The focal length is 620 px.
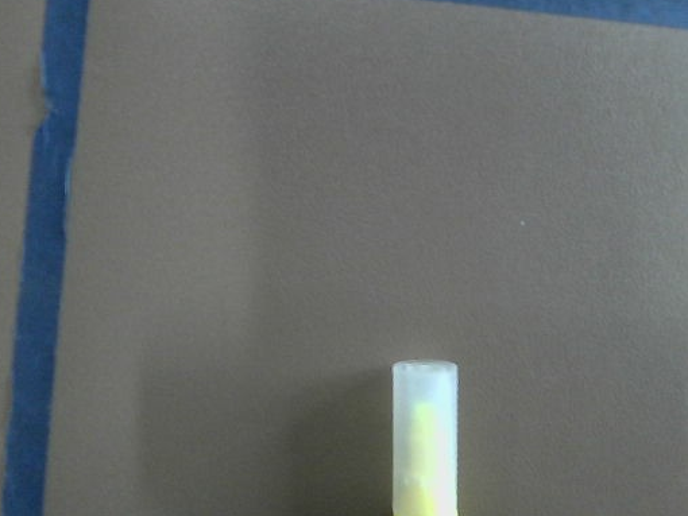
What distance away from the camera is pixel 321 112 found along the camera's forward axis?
0.155 meters

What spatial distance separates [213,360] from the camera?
6.15 inches

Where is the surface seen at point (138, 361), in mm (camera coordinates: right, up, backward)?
(-50, -25, -155)

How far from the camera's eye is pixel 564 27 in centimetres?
15.7

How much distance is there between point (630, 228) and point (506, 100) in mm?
47

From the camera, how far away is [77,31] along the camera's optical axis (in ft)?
0.499

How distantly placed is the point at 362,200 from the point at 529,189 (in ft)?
0.142

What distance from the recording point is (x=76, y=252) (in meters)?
0.154

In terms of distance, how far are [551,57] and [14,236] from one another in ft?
0.461

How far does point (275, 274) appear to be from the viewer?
15.6 cm

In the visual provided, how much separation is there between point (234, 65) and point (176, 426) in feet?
0.296

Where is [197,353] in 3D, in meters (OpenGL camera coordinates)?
(-0.036, -0.023, -0.156)

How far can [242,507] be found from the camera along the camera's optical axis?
0.158 metres

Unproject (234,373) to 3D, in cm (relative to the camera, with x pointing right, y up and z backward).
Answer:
(-2.7, -2.9, -15.6)

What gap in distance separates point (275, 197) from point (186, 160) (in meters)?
0.023

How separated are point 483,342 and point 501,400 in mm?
16

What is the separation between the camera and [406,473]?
0.143 m

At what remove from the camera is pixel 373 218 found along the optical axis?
0.156m
